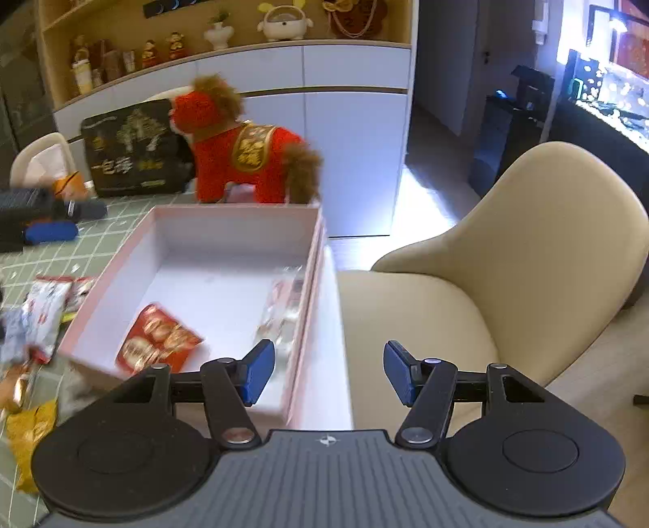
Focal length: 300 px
Q: Along the viewing direction, how far away is the point at 400,365 in m?
A: About 0.104 meters.
Q: Any idea how far the point at 525,185 is from the point at 569,170 in m?
A: About 0.112 meters.
Q: Find the depth of the point at 525,185. Answer in m.
A: About 0.503 meters.
Q: Estimate the real-world distance between the point at 407,372 and the point at 442,112. Answer in m.
A: About 3.379 meters.
Q: Distance from the point at 400,365 to the point at 455,350 in m?
A: About 0.593 meters.
